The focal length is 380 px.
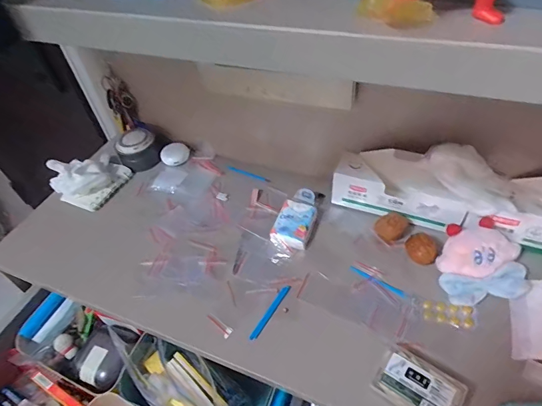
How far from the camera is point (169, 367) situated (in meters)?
0.50

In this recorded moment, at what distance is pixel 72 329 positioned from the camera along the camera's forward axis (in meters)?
0.57

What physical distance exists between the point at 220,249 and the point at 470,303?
0.31m

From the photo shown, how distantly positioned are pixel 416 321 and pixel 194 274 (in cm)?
27.5

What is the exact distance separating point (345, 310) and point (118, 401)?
0.32m

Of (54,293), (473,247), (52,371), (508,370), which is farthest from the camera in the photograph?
(54,293)

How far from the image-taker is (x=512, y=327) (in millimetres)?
410

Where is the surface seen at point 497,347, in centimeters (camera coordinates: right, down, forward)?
(24.2, 15.4, 40.2)

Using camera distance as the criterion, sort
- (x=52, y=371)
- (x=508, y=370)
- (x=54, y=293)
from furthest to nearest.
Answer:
(x=54, y=293) > (x=52, y=371) > (x=508, y=370)

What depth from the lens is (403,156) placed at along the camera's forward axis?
0.47 metres

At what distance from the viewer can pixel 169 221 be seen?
0.55 meters

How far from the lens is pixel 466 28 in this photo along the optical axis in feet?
0.42

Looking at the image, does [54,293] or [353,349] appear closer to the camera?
[353,349]

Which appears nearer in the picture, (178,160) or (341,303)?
(341,303)

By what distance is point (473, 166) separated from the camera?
42.9 cm

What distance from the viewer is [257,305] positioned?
460 mm

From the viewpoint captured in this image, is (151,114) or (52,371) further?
(151,114)

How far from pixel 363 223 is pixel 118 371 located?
0.40 metres

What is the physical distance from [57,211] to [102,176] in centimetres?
8.5

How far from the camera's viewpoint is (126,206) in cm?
60.3

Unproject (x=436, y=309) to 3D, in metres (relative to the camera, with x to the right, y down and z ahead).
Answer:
(0.191, 0.123, 0.436)

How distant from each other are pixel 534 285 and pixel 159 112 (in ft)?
1.86

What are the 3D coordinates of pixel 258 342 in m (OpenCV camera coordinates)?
(-0.015, 0.161, 0.435)
